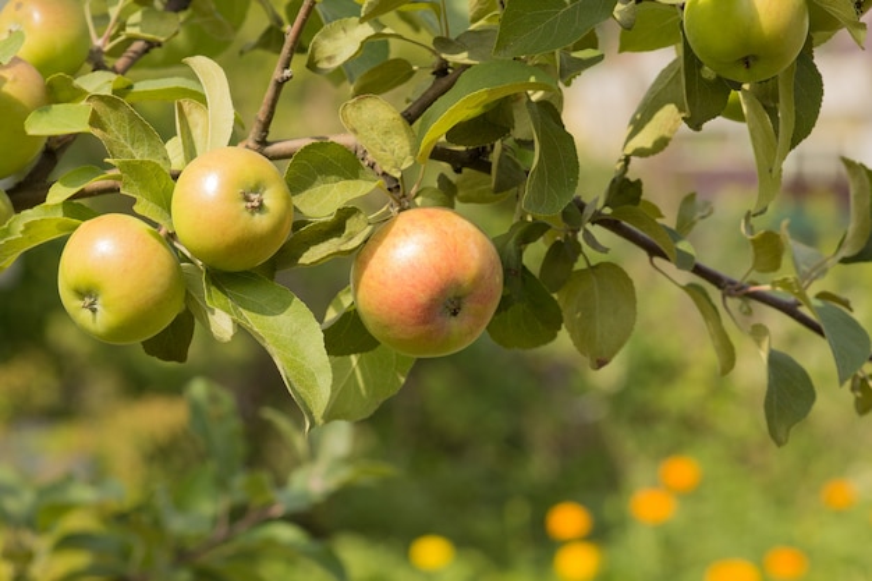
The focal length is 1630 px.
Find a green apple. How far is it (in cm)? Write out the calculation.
Pixel: (426, 282)
Edges: (362, 321), (491, 243)
Apparent size = sqrt((491 - 362)**2 + (321 - 243)**2) = 151 px
Real size ~ 7.0 cm
Depth = focal length * real size / apparent size = 1630 * 7.0 / 151 = 75.6 cm
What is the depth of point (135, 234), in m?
0.73
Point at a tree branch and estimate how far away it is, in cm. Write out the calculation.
Pixel: (711, 273)
Edges: (574, 201), (822, 329)
Apparent size = sqrt((822 - 574)**2 + (329 - 201)**2) = 279 px
Real size ~ 15.7 cm
Depth = focal length * real size / apparent size = 1630 * 15.7 / 279 = 91.7 cm
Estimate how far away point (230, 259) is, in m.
0.72
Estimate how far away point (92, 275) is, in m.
0.73
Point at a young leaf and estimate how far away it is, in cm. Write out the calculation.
Pixel: (279, 335)
Edges: (231, 273), (329, 397)
Apparent size = sqrt((329 - 231)**2 + (397 - 273)**2) = 158 px
Real size ~ 7.0 cm
Depth = focal length * real size / apparent size = 1630 * 7.0 / 158 = 72.2 cm
